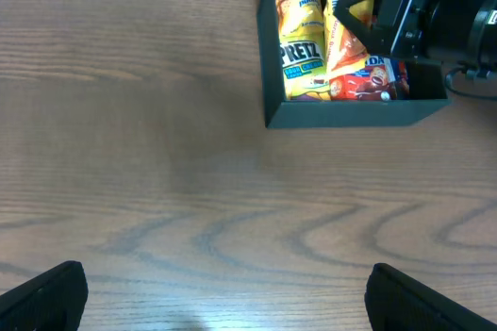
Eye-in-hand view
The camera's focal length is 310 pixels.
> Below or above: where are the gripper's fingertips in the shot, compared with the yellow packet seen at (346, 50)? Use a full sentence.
In the shot, the gripper's fingertips are below the yellow packet seen at (346, 50).
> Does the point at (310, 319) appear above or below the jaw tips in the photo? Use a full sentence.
The point at (310, 319) appears below the jaw tips in the photo.
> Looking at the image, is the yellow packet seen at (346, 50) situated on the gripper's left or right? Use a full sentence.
The yellow packet seen at (346, 50) is positioned to the gripper's right.
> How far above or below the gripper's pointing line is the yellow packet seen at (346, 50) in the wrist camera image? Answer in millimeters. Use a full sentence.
Seen from the wrist camera, the yellow packet seen at (346, 50) sits off the gripper axis vertically, at 40 mm up.
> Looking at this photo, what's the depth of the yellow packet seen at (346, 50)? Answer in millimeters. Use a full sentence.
The yellow packet seen at (346, 50) lies at roughly 363 mm from the camera.
